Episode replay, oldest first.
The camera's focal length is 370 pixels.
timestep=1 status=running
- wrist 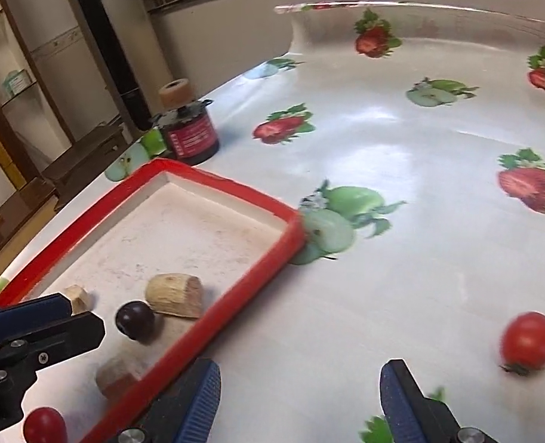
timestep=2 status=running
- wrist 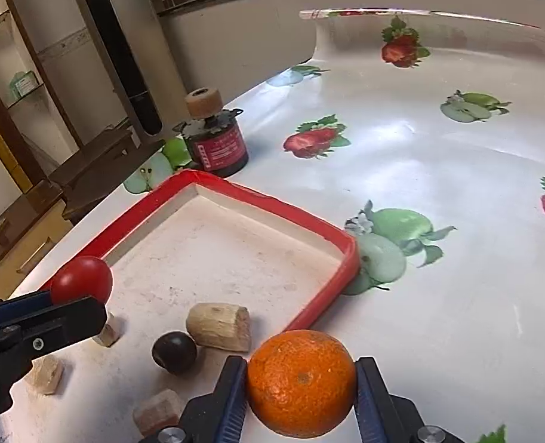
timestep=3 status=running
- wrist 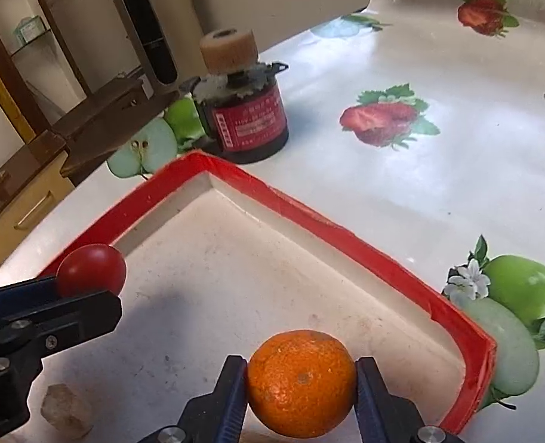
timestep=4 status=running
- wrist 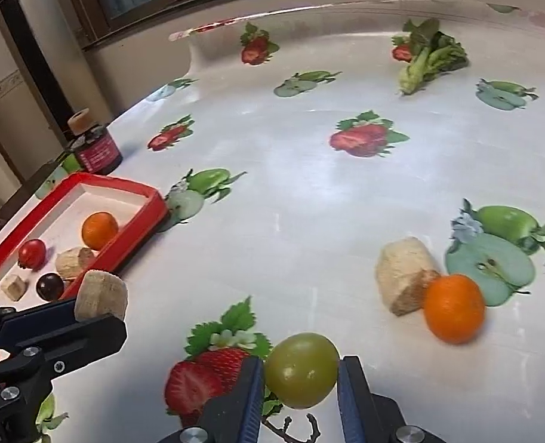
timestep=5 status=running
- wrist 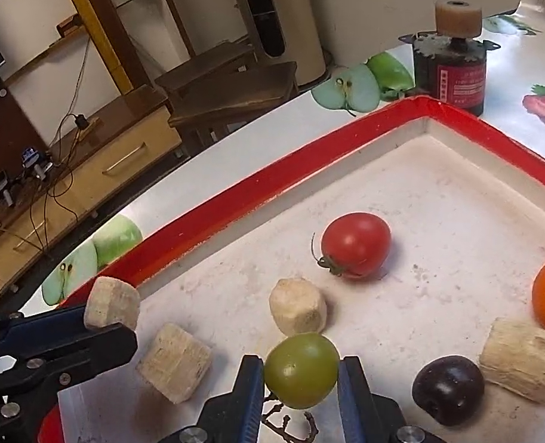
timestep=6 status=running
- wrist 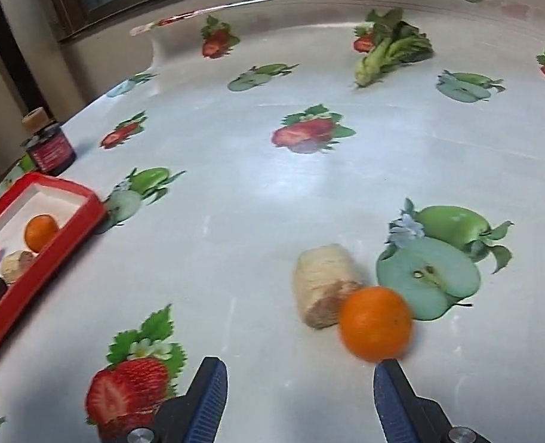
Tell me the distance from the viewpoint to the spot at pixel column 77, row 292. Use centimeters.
25
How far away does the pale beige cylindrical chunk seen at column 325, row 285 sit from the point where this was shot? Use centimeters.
17
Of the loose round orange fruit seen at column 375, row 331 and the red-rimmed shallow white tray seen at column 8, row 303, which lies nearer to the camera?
loose round orange fruit
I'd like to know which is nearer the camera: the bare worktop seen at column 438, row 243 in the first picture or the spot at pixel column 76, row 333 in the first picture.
spot at pixel column 76, row 333 in the first picture
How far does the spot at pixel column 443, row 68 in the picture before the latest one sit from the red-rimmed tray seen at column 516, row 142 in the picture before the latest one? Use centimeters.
8
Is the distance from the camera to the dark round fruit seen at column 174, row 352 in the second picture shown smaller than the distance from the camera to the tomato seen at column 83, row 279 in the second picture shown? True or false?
false
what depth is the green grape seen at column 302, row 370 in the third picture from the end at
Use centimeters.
11
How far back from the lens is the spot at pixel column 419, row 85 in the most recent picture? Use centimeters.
36
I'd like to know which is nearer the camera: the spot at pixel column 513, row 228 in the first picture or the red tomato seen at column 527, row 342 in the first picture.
red tomato seen at column 527, row 342 in the first picture
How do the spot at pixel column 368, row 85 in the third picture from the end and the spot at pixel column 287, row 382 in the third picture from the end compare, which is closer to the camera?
spot at pixel column 287, row 382 in the third picture from the end
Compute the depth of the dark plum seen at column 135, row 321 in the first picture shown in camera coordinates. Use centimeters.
22
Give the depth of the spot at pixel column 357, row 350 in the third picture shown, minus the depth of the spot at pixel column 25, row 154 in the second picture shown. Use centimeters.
-150
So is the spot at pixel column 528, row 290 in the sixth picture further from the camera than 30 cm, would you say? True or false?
false
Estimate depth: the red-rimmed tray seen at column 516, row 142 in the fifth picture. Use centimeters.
17
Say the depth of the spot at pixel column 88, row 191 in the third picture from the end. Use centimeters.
42
